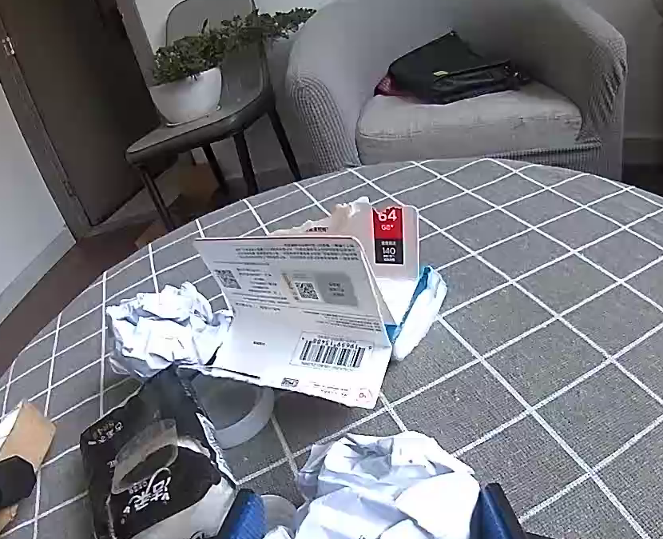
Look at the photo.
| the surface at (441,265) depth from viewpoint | 241 mm. |
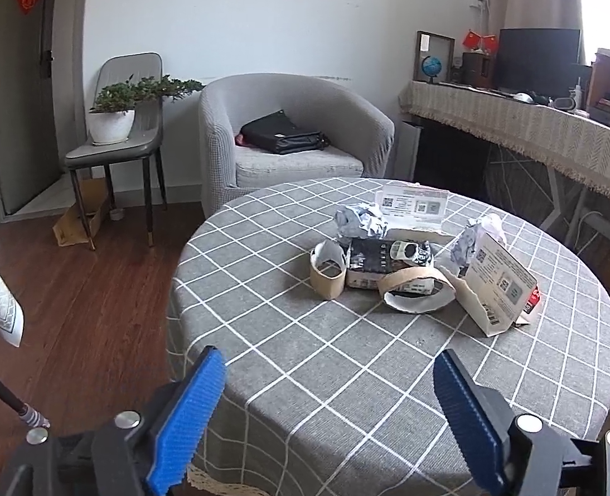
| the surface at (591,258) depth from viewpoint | 925 mm. |
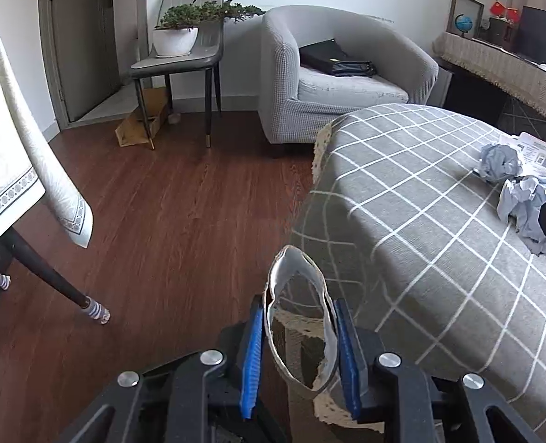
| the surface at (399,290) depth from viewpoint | 144 mm. |
